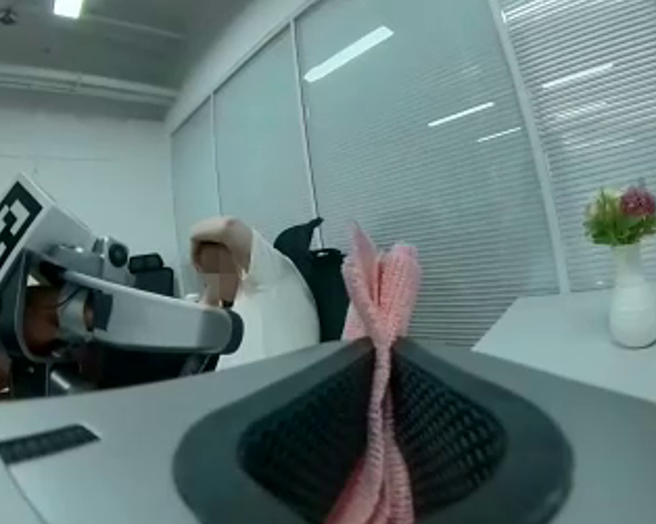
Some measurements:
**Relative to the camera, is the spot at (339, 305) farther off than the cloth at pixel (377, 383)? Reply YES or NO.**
YES.

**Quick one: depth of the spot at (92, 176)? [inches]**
Somewhere near 119.3 in.

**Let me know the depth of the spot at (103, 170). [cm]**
It's roughly 308.8 cm from the lens.

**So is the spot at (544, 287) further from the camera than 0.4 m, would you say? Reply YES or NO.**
YES.

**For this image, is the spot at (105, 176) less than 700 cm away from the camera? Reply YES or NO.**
YES.

